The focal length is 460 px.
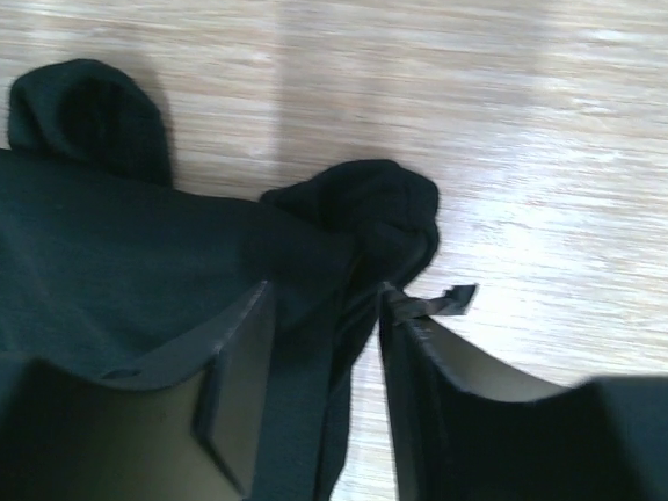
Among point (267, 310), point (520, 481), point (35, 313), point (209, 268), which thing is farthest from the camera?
point (35, 313)

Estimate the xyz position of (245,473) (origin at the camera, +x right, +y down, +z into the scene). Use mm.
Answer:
(-19, 47, 97)

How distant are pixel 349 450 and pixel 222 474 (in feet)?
0.48

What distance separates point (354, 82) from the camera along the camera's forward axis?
6.48 inches

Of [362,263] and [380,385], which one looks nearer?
[362,263]

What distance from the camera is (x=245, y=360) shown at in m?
0.10

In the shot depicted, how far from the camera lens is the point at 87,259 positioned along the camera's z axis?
155 millimetres

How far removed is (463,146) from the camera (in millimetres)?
168

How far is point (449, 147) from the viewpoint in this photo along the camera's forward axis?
16.8 cm

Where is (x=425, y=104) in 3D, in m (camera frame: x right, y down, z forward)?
(0.033, -0.053, 0.164)

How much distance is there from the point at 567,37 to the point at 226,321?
14.6 cm

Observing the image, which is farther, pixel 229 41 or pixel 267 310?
pixel 229 41

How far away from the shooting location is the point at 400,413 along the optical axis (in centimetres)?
10.5

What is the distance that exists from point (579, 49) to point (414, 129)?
0.201 feet

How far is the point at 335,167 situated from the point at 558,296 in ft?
0.34

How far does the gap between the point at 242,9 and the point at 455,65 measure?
0.258ft

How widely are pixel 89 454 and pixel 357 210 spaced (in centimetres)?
12.9

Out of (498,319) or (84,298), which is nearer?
(84,298)

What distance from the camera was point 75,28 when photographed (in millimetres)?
169

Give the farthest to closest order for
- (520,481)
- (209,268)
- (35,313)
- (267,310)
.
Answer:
1. (35,313)
2. (209,268)
3. (267,310)
4. (520,481)

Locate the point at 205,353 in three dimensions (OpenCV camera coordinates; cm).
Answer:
(-2.4, 1.9, 8.5)

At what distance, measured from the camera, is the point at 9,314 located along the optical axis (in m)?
0.18

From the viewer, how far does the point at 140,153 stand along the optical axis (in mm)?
175
